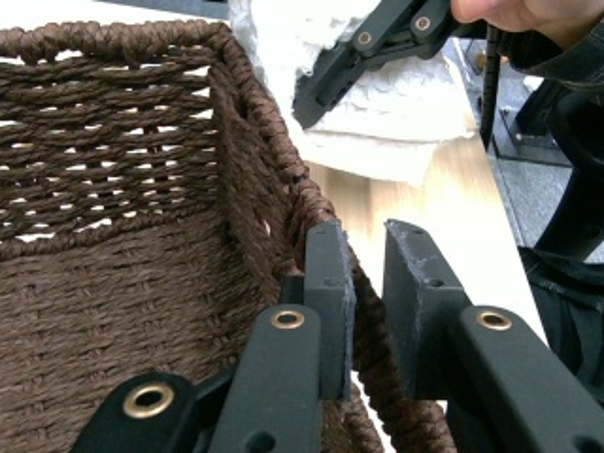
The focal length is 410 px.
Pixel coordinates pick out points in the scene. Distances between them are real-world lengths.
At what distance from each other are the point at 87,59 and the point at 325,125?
10.2cm

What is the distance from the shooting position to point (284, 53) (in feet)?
0.54

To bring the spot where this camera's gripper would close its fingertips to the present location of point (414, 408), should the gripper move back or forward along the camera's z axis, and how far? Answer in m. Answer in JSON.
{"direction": "back", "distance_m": 0.026}

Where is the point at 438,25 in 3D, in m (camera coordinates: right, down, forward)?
(0.052, -0.076, 0.151)

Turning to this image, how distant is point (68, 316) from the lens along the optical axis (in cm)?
20.9

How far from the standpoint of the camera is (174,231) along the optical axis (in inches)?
9.45

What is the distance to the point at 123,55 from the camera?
17.1 cm

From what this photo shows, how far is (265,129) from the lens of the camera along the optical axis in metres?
0.14

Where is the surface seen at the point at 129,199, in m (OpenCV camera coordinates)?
(-0.093, -0.015, 0.227)

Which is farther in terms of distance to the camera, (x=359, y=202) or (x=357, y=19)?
(x=359, y=202)

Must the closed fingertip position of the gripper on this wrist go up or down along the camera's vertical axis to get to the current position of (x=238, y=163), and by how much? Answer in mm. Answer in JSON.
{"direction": "up", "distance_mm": 37}

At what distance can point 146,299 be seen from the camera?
8.60 inches

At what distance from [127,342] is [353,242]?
5.37 inches

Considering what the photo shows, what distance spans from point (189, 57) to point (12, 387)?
6.55 inches

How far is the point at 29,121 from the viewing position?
0.18 meters

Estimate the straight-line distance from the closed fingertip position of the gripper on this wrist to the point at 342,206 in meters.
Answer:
0.16

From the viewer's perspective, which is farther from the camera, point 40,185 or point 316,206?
point 40,185

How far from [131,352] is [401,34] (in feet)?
0.62

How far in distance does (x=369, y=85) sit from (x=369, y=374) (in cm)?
13.8

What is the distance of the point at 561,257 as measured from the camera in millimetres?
387

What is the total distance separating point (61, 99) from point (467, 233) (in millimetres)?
238

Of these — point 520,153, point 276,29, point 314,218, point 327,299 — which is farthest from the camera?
point 520,153

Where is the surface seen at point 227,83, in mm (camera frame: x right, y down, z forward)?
(-32, -61, 178)

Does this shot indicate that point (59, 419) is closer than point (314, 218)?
No

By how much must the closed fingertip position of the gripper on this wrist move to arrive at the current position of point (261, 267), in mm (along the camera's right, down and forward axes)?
(-37, 13, 93)

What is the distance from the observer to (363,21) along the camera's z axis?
16.4 centimetres

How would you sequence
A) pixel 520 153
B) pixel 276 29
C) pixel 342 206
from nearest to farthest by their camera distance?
pixel 276 29
pixel 342 206
pixel 520 153
